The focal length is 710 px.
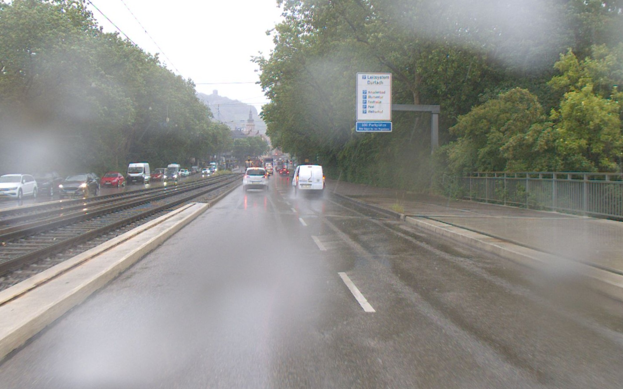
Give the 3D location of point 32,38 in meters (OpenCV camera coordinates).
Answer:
(-21.39, -11.34, 53.12)

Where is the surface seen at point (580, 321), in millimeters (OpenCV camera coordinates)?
(2793, 1254, 7540)

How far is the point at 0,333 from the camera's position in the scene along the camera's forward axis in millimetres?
5801

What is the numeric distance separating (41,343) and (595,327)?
5.35 m

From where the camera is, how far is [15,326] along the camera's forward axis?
19.9ft

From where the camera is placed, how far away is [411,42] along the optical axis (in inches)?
1491

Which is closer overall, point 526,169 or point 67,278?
point 67,278

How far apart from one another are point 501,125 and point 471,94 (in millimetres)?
10738

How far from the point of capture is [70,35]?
5739 centimetres

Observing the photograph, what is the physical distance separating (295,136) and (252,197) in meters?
10.5

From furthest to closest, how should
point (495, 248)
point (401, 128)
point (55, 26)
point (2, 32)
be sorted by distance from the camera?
point (55, 26) > point (2, 32) > point (401, 128) > point (495, 248)

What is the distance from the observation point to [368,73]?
38513 millimetres

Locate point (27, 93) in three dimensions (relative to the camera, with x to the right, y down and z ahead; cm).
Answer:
(-2289, -778, 5608)

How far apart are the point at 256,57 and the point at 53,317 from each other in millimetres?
62126

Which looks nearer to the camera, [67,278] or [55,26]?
[67,278]

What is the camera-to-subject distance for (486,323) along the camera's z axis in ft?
24.2

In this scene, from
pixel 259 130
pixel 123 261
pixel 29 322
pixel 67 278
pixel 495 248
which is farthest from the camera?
pixel 259 130

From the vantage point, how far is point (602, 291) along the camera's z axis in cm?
956

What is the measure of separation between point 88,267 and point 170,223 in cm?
780

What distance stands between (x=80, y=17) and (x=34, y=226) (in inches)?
2163

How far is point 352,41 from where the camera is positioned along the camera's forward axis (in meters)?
45.9

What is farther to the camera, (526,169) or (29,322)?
(526,169)

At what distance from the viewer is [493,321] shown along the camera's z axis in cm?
746
